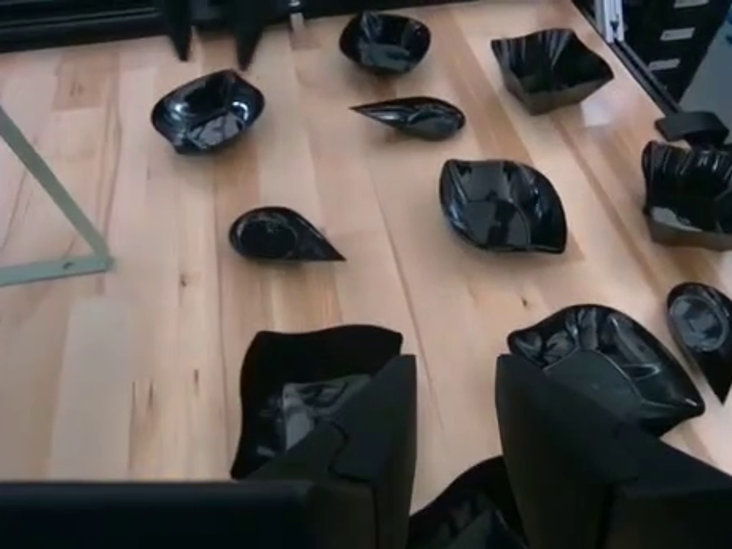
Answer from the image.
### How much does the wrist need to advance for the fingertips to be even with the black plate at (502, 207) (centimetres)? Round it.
26

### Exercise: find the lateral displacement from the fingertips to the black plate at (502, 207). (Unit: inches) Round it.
right 2

